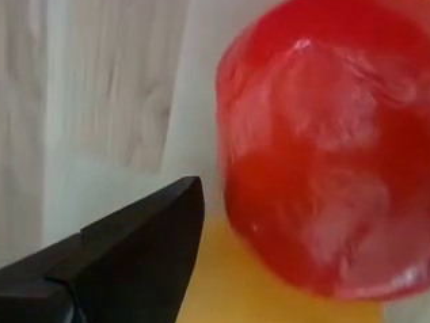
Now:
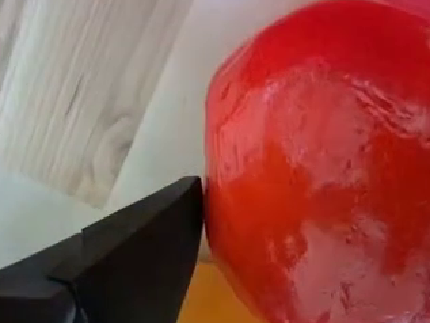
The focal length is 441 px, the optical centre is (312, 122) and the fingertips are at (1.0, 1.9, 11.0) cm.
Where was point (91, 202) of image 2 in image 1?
[147, 170]
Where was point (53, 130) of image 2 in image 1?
[100, 109]
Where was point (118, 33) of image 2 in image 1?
[135, 6]
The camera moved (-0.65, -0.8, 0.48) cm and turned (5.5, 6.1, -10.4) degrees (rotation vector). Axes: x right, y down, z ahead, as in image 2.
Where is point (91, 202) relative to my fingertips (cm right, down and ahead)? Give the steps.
Same point in image 1: (147, 170)
Lens distortion: small, but there's too little parallax to triangulate reliably
Depth: about 15.7 cm
Right of the camera = (x - centre x) * depth / focal length = (91 - 312) * 15.7 / 441 = -7.9 cm
Down from the camera = (y - centre y) * depth / focal length = (202 - 122) * 15.7 / 441 = 2.8 cm
From the fingertips = (right, down, depth) - fingertips = (-7.9, 2.8, 15.7) - (1.0, 1.9, 11.0) = (-8.9, 0.9, 4.7) cm
If I closed now, would that point be between the fingertips? no
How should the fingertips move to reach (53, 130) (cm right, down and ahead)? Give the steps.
Same point in image 1: (100, 109)
Lens distortion: small
Corrected for the turn = (100, 109) rotated by (-5.5, -6.1, 10.4) degrees = (42, 107)
Disparity in y = 107 - 130 = -23 px
Pixels from centre = 107 - 122 = -15 px
Depth = (focal length * move down - pixels from centre * move ahead) / disparity = (441 * (-0.8) - (-15) * 0.48) / (-23) = (-352.8 - (-7.2)) / (-23) = -345.6 / (-23) = 15.0 cm
Right of the camera = (x - centre x) * depth / focal length = (53 - 312) * 15.0 / 441 = -8.8 cm
Down from the camera = (y - centre y) * depth / focal length = (130 - 122) * 15.0 / 441 = 0.3 cm
From the fingertips = (right, down, depth) - fingertips = (-8.8, 0.3, 15.0) - (1.0, 1.9, 11.0) = (-9.8, -1.6, 4.0) cm
If I closed now, would that point be between the fingertips? no
